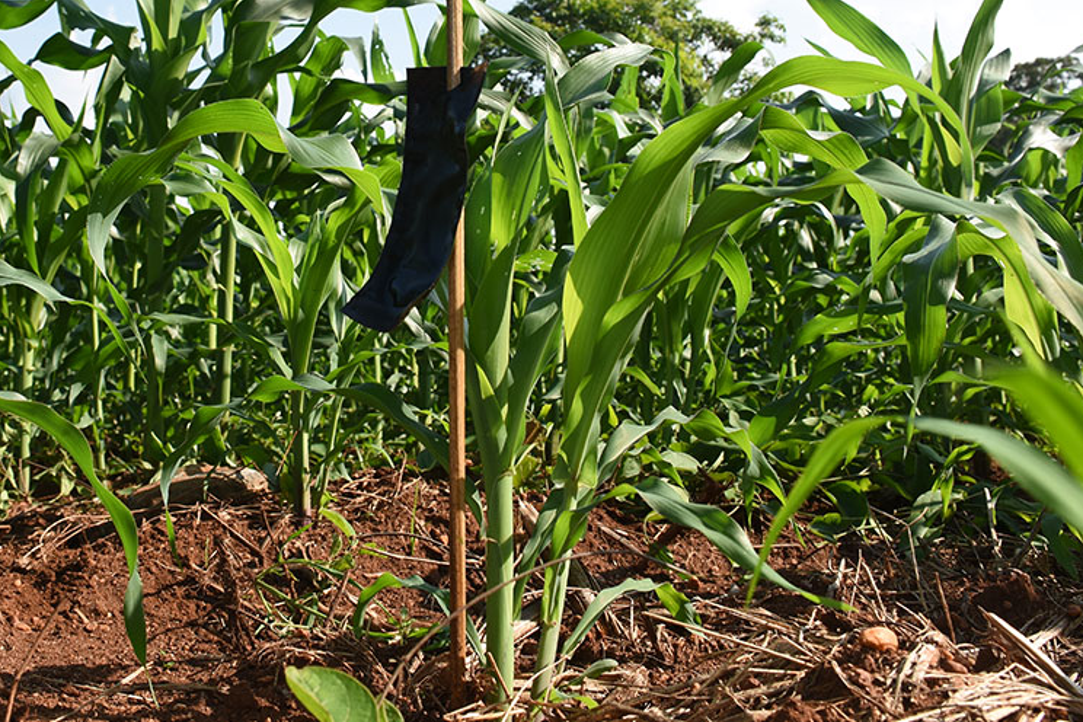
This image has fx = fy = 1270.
Q1. Can you tell how far the black plastic bag near 422,197 is from the camera?
A1. Around 1.73 metres

Q2. How far off is the plant stem near 501,578 from whoever took this picture?
A2. Around 1.78 metres

Q3. am i right that the wooden stake near 459,369 is further from camera than the spot at 297,539
A3. No

Q4. What's the distance to the spot at 441,227 from the camera position?
A4. Around 1.72 metres

Q5. Verify: the spot at 171,63 has smaller depth from the camera than the spot at 406,270.
A5. No

Q6. Give an estimate of the distance between the wooden stake near 459,369 and the black plastic bag near 422,197.
A6. Around 0.24 metres

